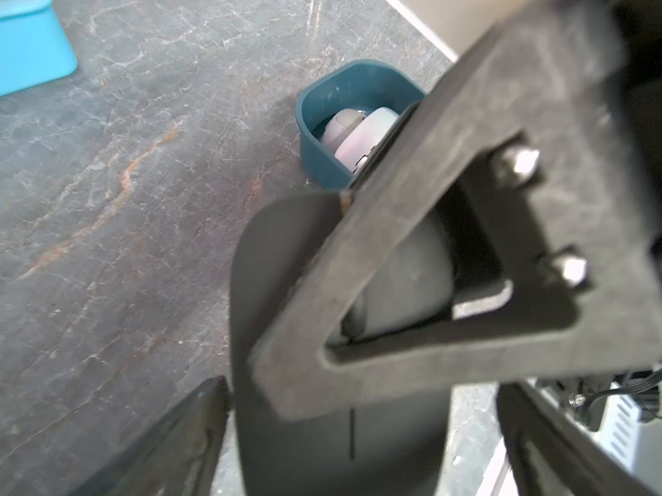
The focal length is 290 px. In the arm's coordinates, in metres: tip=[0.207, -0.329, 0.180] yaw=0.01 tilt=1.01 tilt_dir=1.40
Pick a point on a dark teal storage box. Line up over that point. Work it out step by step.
Dark teal storage box: at (366, 86)
Going straight down, the gripper lands at: (300, 402)
Gap right in the picture ≈ 0.047 m
Gap up in the picture ≈ 0.322 m
Picture right, in the arm's axes = (cos(yaw), sin(yaw)) = (cos(0.01), sin(0.01)) = (1.000, 0.010)
Picture up, in the arm's axes = (-sin(yaw), cos(yaw)) = (-0.010, 1.000)
Move = gap right × picture right + gap up × picture up = 0.047 × (1.000, 0.010) + 0.322 × (-0.010, 1.000) = (0.044, 0.322) m
New position = tip + move = (0.207, -0.329) + (0.044, 0.322) = (0.251, -0.007) m
Length of the move = √(0.044² + 0.322²) = 0.325 m
Already lined up (within 0.02 m)? 0.325 ≥ 0.02, so no
